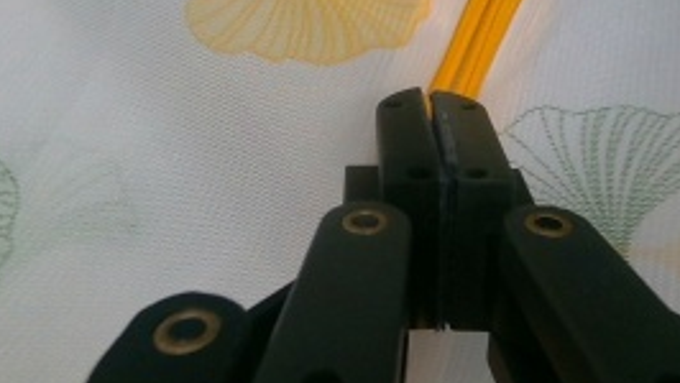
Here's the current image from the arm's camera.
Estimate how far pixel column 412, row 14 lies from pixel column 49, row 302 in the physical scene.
9.3 cm

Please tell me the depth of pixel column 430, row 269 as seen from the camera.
8.0 cm

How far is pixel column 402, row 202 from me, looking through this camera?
7.5 cm

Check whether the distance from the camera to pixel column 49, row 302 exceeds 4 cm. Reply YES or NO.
YES

